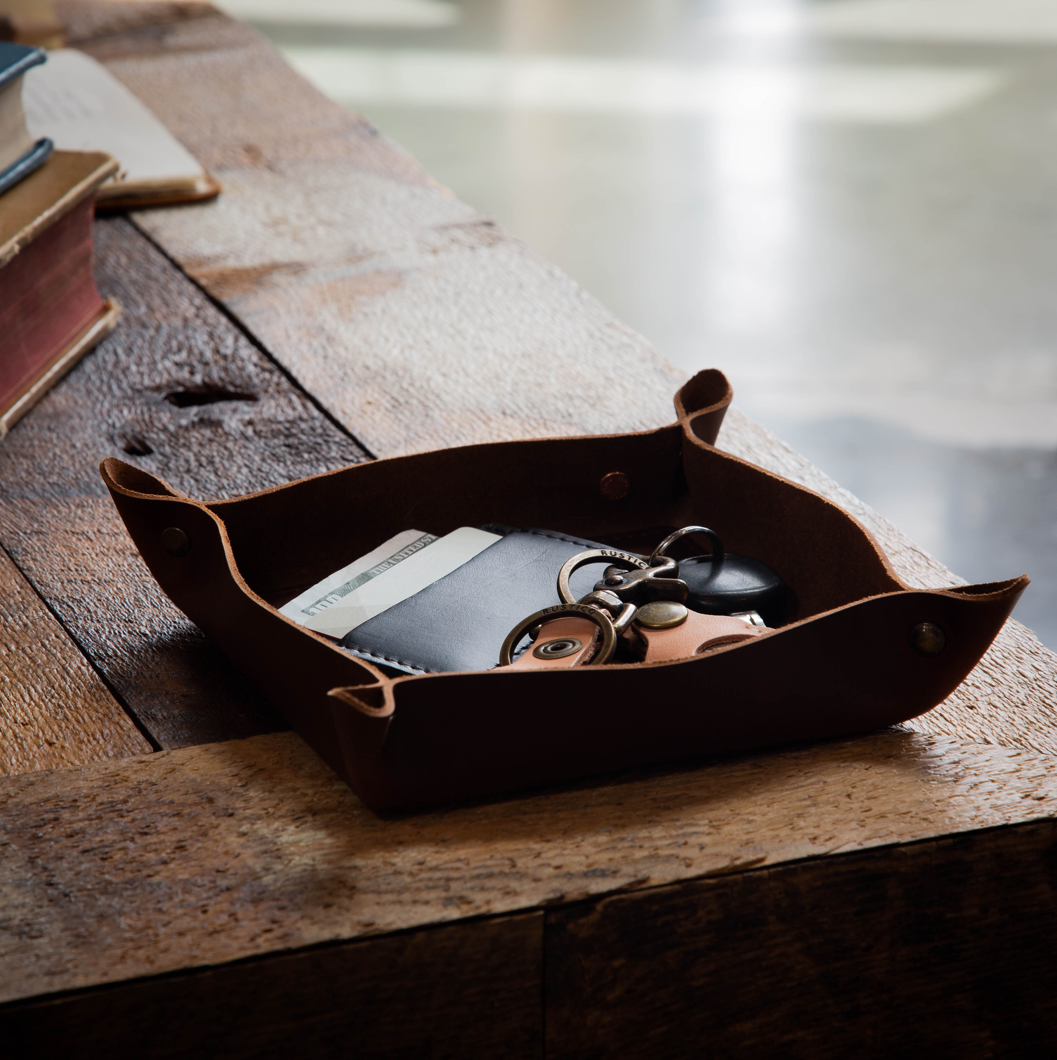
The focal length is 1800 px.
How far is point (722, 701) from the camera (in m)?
0.430
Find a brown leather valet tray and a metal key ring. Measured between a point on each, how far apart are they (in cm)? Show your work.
Brown leather valet tray: pixel (566, 708), depth ≈ 41.9 cm
Metal key ring: pixel (558, 613), depth ≈ 44.2 cm
Gap across the image ≈ 2.1 cm
Depth gap = 44.2 - 41.9 = 2.3 cm
Straight-line distance = sqrt(gap across the image^2 + depth gap^2) = sqrt(2.1^2 + 2.3^2) = 3.1 cm
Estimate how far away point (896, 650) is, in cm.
43.1
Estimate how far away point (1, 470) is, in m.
0.610
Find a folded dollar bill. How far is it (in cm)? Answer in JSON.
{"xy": [385, 578], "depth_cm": 49.2}
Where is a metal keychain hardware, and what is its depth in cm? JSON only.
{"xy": [610, 597], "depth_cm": 45.4}
